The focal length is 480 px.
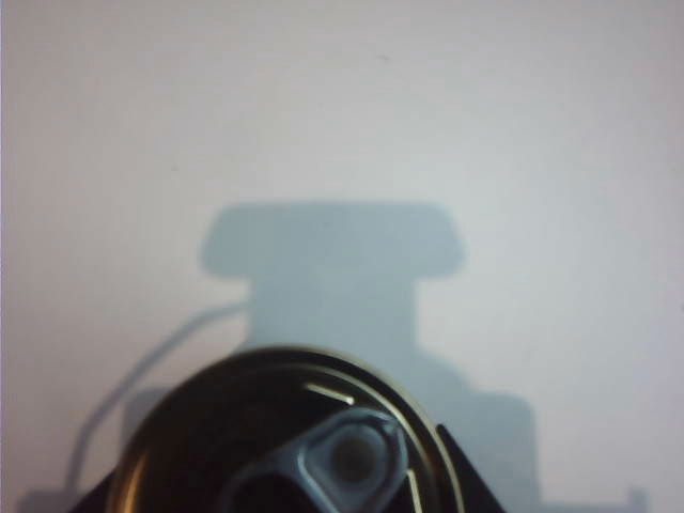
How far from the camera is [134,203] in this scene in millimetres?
173

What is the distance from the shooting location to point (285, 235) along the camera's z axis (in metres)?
0.17

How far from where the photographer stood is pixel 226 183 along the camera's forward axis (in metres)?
0.17

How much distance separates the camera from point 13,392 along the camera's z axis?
16.0 cm

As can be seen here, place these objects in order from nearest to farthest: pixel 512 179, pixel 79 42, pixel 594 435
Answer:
pixel 594 435 < pixel 512 179 < pixel 79 42

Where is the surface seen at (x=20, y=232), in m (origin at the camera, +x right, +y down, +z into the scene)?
(-0.116, -0.008, 0.173)

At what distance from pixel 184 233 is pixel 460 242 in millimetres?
95

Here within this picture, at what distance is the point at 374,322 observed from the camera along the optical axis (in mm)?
158

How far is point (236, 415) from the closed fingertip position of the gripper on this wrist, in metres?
0.05

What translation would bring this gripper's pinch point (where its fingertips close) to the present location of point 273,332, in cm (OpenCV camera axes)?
(-1.6, -1.2, 6.3)

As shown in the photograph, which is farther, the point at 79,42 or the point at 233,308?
the point at 79,42

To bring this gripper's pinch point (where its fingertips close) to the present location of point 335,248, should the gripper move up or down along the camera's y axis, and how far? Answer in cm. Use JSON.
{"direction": "up", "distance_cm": 3.9}

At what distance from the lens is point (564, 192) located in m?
0.16

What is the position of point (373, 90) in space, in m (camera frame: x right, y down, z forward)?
(0.009, -0.060, 0.177)

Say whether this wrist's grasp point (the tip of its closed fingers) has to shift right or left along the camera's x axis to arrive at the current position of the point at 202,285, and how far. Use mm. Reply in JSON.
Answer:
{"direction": "left", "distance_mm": 40}

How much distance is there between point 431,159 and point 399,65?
0.04m

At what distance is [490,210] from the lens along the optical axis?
0.16m

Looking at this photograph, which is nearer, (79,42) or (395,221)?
(395,221)

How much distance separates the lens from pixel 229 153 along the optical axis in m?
0.17

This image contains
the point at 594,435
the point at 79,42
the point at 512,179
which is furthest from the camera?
the point at 79,42

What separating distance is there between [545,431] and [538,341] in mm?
27

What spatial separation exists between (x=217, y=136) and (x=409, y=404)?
0.11 metres

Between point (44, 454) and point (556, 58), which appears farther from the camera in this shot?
point (556, 58)

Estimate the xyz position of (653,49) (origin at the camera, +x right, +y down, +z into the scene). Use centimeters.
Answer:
(11.0, -7.4, 17.5)

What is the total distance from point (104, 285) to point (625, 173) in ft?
0.59

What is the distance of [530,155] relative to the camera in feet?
0.55

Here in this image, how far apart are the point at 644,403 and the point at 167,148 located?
0.587 feet
